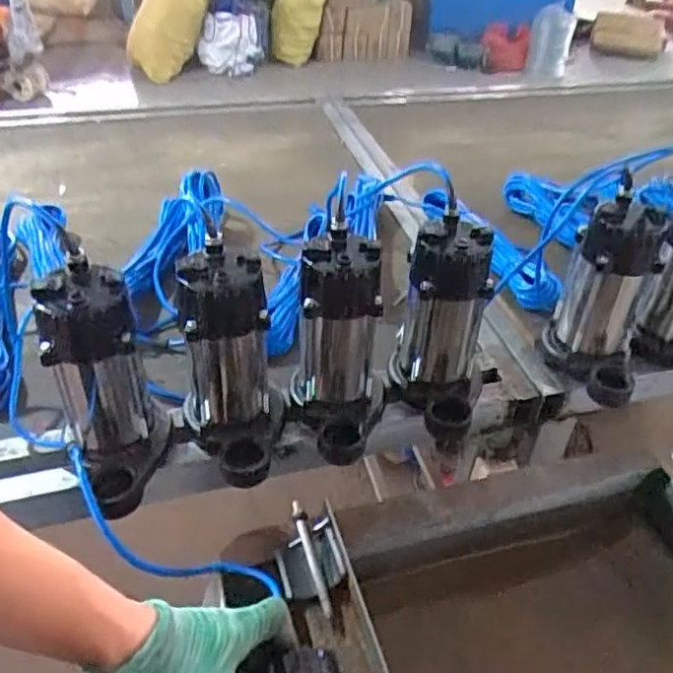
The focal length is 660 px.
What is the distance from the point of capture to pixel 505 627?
81.0 centimetres

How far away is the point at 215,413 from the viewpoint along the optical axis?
30.68 inches

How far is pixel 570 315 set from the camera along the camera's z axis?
0.92m

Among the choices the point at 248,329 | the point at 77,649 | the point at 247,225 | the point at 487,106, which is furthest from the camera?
the point at 487,106

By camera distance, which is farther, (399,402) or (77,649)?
(399,402)

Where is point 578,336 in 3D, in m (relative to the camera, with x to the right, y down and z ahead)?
(0.334, 0.000, 0.901)

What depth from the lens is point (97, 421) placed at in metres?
0.74

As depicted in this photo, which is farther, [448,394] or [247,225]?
[247,225]

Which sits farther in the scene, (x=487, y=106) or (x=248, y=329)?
(x=487, y=106)

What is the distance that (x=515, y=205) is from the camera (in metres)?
1.33

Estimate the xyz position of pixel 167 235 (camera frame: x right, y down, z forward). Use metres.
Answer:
(-0.287, -0.172, 1.116)

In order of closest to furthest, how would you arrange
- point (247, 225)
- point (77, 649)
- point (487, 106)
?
point (77, 649) → point (247, 225) → point (487, 106)

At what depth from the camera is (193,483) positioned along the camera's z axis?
80.0 cm

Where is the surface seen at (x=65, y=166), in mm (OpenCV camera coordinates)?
(-577, -363, 1409)

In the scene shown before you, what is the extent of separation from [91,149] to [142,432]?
93.8cm

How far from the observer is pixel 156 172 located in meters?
1.35

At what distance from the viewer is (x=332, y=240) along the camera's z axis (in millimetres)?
728

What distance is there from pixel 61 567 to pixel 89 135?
1320 mm

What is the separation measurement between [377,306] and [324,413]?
16.7cm

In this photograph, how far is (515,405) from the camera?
35.81 inches

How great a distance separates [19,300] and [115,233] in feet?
1.08

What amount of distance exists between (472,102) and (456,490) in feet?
4.74

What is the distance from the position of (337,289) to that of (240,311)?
11.2 centimetres
